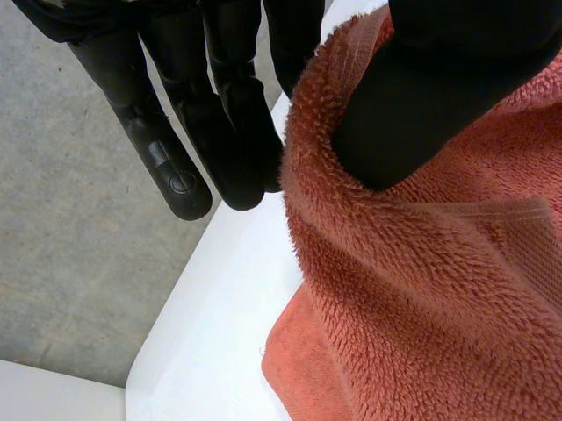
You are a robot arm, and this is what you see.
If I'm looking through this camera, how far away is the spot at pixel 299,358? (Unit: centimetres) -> Close to 25.2cm.
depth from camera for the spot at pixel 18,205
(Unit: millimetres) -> Estimated at 514mm.
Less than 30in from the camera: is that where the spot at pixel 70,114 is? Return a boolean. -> true
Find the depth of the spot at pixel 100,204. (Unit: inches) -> Roughly 22.1in.
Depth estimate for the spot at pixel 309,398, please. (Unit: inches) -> 9.0in, roughly.
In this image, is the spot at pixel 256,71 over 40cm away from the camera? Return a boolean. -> true
